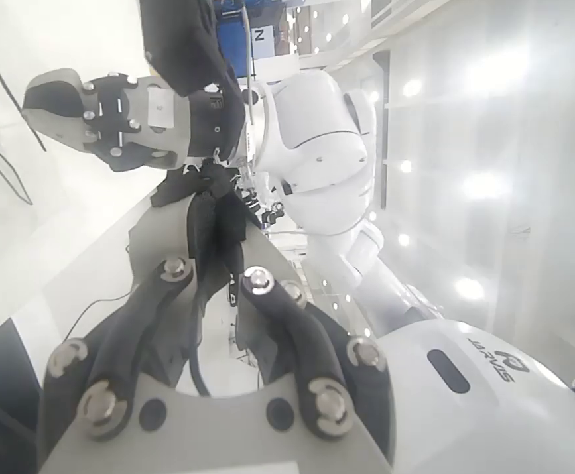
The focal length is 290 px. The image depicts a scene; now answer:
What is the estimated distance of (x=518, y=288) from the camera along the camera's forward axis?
4707mm

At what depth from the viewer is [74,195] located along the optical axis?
1.108 ft

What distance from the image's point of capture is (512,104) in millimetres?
4302

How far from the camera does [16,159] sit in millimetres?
245

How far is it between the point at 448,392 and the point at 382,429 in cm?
44.5

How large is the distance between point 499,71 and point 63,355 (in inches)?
218.25

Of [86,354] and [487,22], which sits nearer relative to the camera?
[86,354]

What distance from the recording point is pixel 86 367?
0.068 m

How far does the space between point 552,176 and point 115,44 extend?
4.933 meters

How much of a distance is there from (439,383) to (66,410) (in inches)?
19.32

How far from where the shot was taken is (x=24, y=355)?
580 millimetres

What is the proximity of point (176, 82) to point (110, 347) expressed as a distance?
12.8cm

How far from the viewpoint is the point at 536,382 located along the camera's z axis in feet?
1.512

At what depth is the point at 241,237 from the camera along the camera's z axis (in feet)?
0.382

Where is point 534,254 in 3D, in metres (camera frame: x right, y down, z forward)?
(2.928, 0.155, 4.459)

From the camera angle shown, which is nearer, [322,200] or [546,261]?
[322,200]

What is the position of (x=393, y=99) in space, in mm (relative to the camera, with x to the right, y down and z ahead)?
(1884, -2611, 5802)

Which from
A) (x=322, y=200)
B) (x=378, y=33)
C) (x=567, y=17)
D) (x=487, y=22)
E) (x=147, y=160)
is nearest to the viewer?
(x=147, y=160)

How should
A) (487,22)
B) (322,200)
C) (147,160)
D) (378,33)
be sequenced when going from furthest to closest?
(378,33)
(487,22)
(322,200)
(147,160)

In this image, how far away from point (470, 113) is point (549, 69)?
0.897m

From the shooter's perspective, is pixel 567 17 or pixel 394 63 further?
pixel 394 63

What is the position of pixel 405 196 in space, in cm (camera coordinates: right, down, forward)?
(205.1, -80.2, 597.9)

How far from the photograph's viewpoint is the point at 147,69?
2.049ft
